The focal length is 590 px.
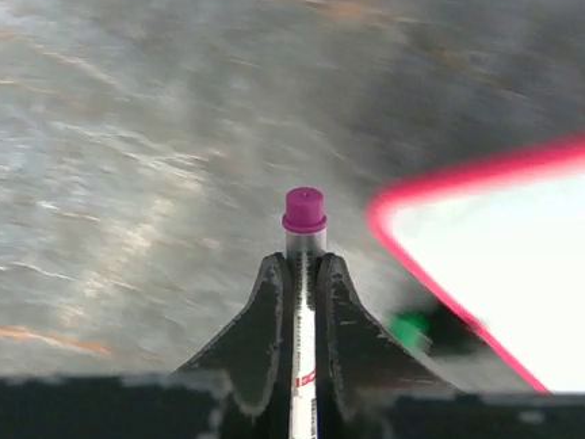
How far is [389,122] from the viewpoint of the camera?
0.773ft

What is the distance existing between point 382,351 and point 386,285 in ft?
0.619

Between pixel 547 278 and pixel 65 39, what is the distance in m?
0.190

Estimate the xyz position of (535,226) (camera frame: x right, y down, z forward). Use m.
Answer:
(0.082, 0.002, 0.194)

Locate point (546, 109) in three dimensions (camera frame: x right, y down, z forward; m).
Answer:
(0.113, -0.049, 0.254)

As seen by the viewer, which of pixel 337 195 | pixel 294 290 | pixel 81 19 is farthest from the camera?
pixel 337 195

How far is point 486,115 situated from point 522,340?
0.104 meters

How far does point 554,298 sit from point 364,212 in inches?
3.28

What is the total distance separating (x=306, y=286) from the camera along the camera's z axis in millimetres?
123

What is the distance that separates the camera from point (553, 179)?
0.173 meters

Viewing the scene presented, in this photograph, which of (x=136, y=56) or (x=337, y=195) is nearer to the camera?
(x=136, y=56)

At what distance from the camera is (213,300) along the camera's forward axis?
25.1 centimetres

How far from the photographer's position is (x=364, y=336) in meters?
0.093

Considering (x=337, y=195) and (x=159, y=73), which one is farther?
(x=337, y=195)

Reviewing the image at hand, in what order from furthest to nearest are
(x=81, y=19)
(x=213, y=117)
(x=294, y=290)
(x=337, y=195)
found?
(x=337, y=195) > (x=213, y=117) > (x=81, y=19) > (x=294, y=290)

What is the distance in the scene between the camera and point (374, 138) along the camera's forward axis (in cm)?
23.7

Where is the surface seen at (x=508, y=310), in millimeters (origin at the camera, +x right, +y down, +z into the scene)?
(92, 39, 247)

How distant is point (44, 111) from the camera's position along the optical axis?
0.199 m

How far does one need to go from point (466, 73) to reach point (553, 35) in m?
0.042

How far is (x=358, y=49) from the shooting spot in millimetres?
219

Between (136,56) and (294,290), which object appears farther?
(136,56)

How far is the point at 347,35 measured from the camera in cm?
21.5

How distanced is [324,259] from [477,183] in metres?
0.073
